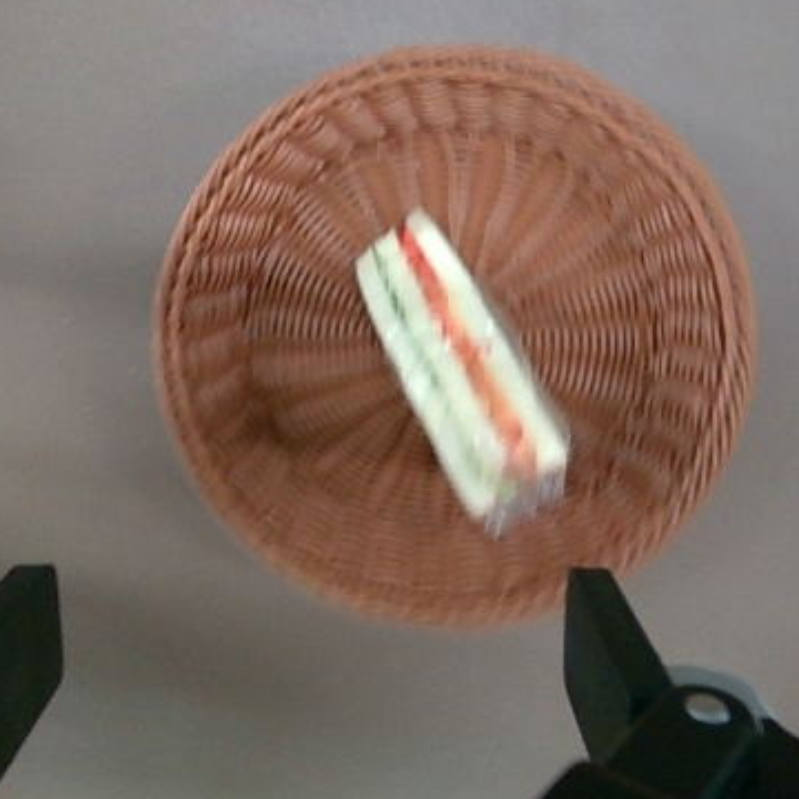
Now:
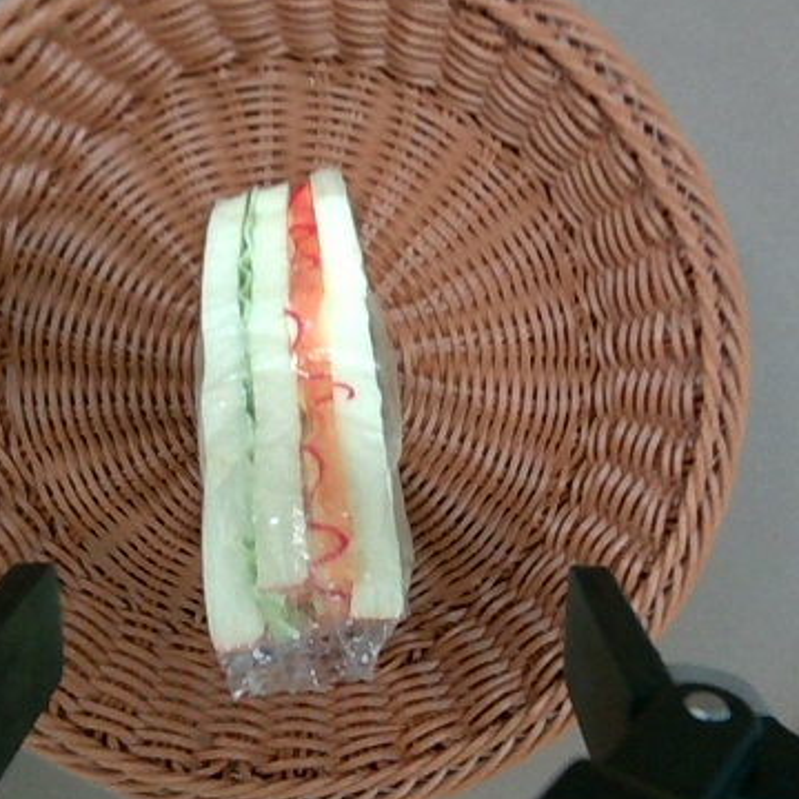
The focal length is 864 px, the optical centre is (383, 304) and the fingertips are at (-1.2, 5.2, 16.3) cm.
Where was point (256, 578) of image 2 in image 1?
[481, 471]
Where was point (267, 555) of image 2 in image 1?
[481, 458]
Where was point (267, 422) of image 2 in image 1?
[450, 386]
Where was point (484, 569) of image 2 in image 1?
[622, 413]
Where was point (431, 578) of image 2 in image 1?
[590, 431]
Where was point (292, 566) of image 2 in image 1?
[497, 458]
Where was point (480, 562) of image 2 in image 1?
[617, 410]
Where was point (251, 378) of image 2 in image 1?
[429, 365]
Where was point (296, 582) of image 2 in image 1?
[503, 465]
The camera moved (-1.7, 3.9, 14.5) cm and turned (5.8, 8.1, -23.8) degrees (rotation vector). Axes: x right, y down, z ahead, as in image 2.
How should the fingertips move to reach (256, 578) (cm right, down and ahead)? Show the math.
Match in image 1: (481, 471)
Lens distortion: small, but the point shifts too little to triangulate reliably
Depth ≈ 20.7 cm
Right of the camera = (x - centre x) × depth / focal length = (256 - 383) × 20.7 / 864 = -3.0 cm
Down from the camera = (y - centre y) × depth / focal length = (578 - 304) × 20.7 / 864 = 6.6 cm
From the fingertips = (right, down, depth) - fingertips = (-3.0, 6.6, 20.7) - (-1.2, 5.2, 16.3) = (-1.8, 1.4, 4.4) cm
Between the fingers? no
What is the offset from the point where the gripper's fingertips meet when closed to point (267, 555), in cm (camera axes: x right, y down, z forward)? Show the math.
Match in image 1: (481, 458)
Lens distortion: small
With the camera's turn undone = (481, 458) rotated by (-5.8, -8.1, 23.8) degrees = (272, 550)
Disparity in x = 272 - 267 = 5 px, too small to triangulate
Depth ≈ 20.7 cm
Right of the camera = (x - centre x) × depth / focal length = (267 - 383) × 20.7 / 864 = -2.8 cm
Down from the camera = (y - centre y) × depth / focal length = (555 - 304) × 20.7 / 864 = 6.0 cm
From the fingertips = (right, down, depth) - fingertips = (-2.8, 6.0, 20.7) - (-1.2, 5.2, 16.3) = (-1.6, 0.8, 4.4) cm
Between the fingers? no
